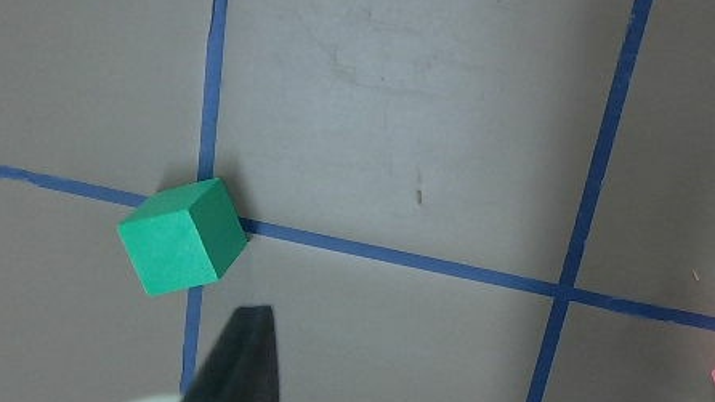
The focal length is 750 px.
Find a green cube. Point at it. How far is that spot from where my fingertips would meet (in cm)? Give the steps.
Where the fingertips would meet: pixel (500, 318), depth ≈ 15.9 cm
Green cube: pixel (185, 236), depth ≈ 43.9 cm
Ahead = object depth - fingertip depth = 43.9 - 15.9 = 28.0 cm
Right of the fingertips ≈ -16.4 cm
Down from the fingertips ≈ 2.0 cm
Straight-line distance = √(ahead² + right² + down²) = √(28.0² + (-16.4)² + 2.0²) = 32.5 cm
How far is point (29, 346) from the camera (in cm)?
54.1
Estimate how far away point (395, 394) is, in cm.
52.0
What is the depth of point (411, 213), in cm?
47.4
